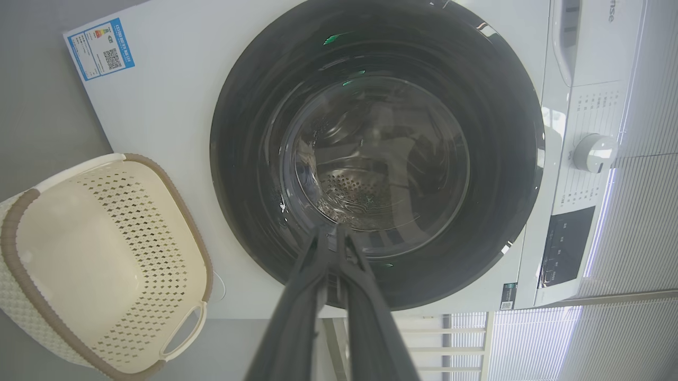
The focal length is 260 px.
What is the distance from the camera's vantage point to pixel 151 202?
41.3 cm

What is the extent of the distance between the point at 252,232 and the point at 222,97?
0.665 feet

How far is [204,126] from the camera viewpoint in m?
0.39

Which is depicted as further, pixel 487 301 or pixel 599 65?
pixel 487 301

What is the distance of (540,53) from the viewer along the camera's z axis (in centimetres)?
30.8

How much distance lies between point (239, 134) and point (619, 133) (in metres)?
0.53

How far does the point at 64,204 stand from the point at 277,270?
1.082 ft

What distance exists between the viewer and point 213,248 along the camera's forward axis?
474 millimetres

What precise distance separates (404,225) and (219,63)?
1.221 ft

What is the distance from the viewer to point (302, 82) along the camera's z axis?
0.34 metres

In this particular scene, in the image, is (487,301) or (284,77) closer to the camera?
(284,77)

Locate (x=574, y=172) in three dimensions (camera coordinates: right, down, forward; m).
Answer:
(0.345, -0.018, 0.358)

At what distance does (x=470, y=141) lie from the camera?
34.8 centimetres

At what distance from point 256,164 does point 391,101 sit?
215 millimetres

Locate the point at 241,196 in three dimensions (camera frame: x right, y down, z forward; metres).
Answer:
(-0.145, 0.018, 0.386)

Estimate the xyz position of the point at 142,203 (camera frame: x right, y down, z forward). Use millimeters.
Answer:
(-320, 31, 413)

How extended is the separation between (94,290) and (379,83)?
0.54 metres

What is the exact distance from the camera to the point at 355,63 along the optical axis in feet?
1.08

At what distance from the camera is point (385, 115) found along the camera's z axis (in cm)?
37.5

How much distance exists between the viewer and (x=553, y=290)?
43.8 cm
